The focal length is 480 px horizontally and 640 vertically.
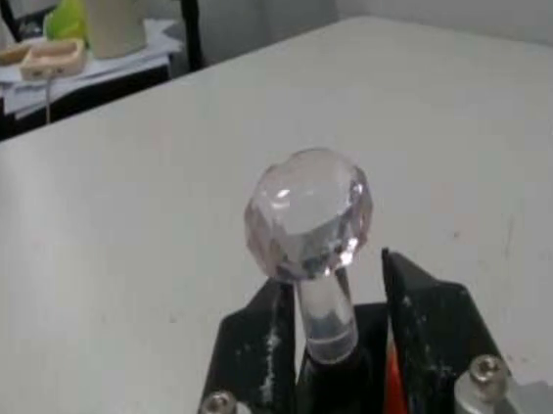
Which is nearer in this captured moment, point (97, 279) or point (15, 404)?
point (15, 404)

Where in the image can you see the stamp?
(311, 260)

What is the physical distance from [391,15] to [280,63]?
14.7 cm

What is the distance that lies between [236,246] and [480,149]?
14.3cm

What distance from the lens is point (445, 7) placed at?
0.438 meters

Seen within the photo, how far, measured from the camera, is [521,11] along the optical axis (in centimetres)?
37.7

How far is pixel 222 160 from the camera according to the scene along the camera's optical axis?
0.303 metres

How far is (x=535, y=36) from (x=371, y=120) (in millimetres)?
172

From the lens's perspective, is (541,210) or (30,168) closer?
(541,210)

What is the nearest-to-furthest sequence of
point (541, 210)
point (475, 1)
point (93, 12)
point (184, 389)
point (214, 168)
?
point (184, 389), point (541, 210), point (214, 168), point (475, 1), point (93, 12)

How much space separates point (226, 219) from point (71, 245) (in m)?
0.082

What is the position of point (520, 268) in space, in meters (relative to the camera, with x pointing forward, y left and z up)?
(0.186, -0.100, -0.019)

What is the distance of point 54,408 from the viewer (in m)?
0.175

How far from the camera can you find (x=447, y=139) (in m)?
0.276

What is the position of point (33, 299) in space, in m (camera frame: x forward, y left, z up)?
(0.226, 0.111, -0.032)

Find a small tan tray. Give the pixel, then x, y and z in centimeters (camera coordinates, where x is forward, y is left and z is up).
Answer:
(51, 58), at (64.7, 29.3, 14.6)

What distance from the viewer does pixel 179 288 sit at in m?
0.214

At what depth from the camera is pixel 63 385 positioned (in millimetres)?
183

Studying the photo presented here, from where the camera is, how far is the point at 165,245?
0.241 m
